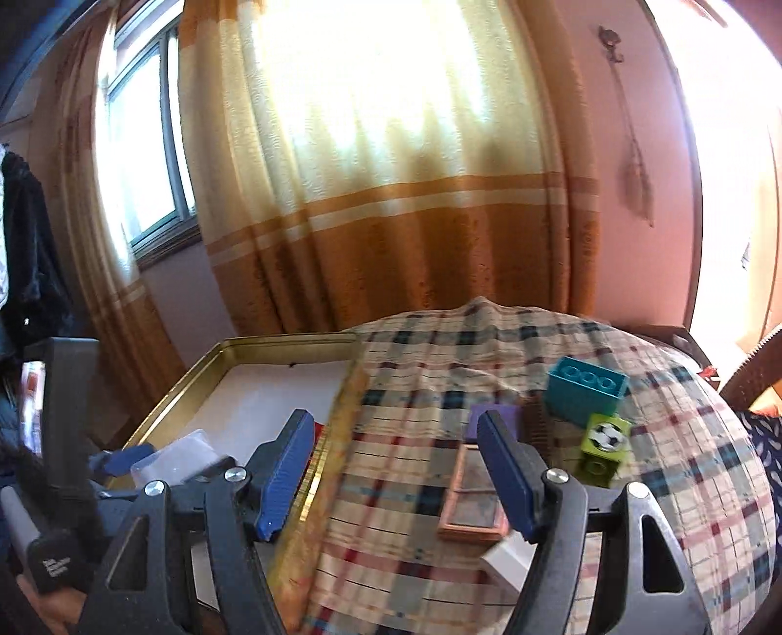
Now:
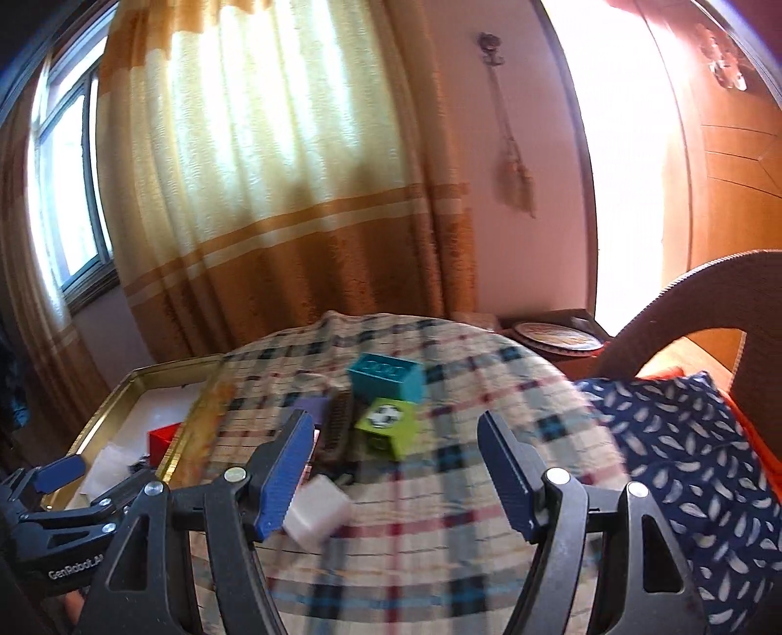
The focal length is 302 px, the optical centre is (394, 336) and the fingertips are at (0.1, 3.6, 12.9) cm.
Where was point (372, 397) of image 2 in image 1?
[575, 410]
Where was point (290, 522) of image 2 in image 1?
[505, 565]
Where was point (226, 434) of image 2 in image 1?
[366, 438]
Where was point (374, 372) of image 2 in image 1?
[582, 381]
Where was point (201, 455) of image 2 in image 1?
[337, 465]
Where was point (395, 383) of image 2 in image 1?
[610, 397]
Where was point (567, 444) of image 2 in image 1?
[740, 473]
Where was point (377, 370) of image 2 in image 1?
[584, 379]
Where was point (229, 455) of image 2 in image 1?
[378, 469]
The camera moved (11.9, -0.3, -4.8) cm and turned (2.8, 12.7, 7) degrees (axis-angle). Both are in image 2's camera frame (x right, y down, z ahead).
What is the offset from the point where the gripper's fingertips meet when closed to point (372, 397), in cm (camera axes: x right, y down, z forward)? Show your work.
In image 1: (575, 410)
Lens distortion: too large to triangulate
Estimated depth: about 27.6 cm
Right of the camera = (x - centre x) * depth / focal length = (372 - 394) * 27.6 / 302 = -2.0 cm
Down from the camera = (y - centre y) * depth / focal length = (397 - 336) * 27.6 / 302 = 5.6 cm
From the fingertips = (right, down, depth) - fingertips = (-2.0, 5.6, 27.6) - (0.1, 3.6, 12.9) = (-2.1, 2.0, 14.7) cm
Is that point where the fingertips would close? no
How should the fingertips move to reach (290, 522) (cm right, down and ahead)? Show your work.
In image 1: (505, 565)
Lens distortion: too large to triangulate
Estimated depth: about 16.1 cm
Right of the camera: about -6.8 cm
Down from the camera: about 12.2 cm
From the fingertips = (right, down, depth) - fingertips = (-6.8, 12.2, 16.1) - (0.1, 3.6, 12.9) = (-6.9, 8.6, 3.2) cm
Is that point where the fingertips would close? no
